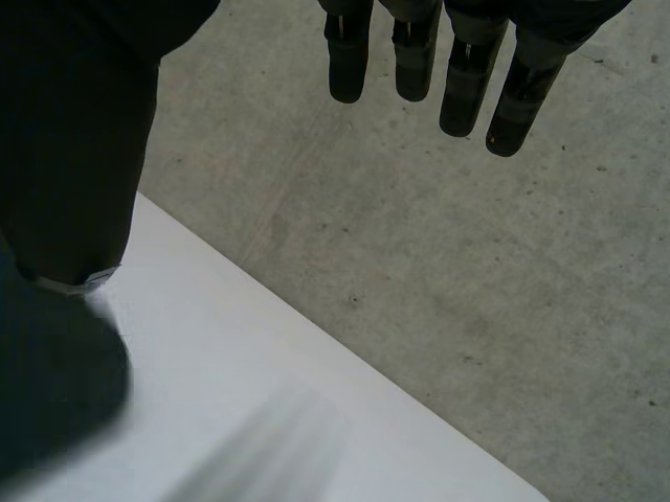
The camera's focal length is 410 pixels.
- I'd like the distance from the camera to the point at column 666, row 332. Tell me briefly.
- It's about 565 mm away.
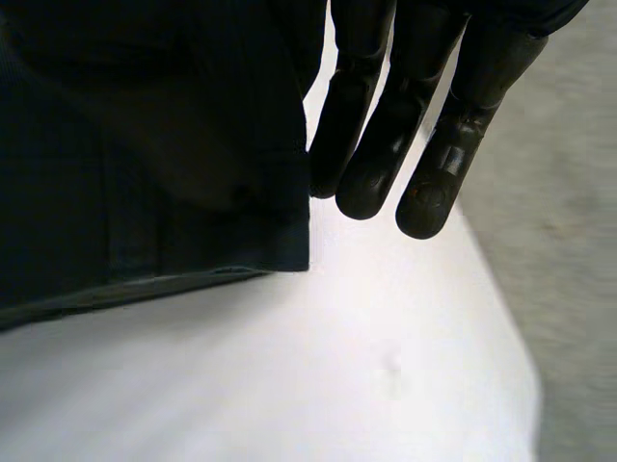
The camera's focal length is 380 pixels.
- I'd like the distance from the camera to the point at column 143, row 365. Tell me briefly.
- It's about 178 mm away.
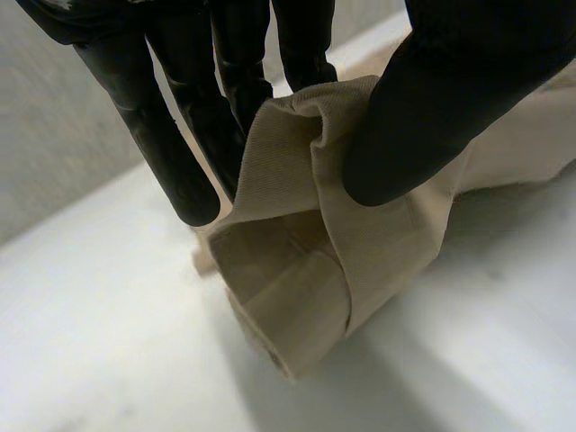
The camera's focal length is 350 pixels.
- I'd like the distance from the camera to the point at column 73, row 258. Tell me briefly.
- It's about 502 mm away.
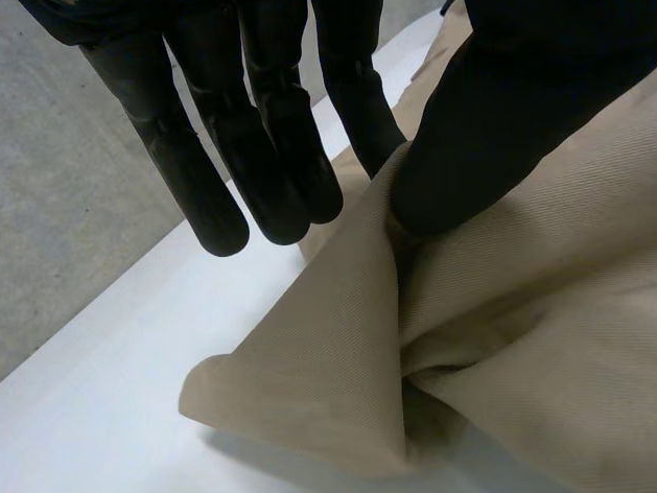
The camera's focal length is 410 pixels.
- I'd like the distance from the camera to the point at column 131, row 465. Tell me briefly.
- It's about 243 mm away.
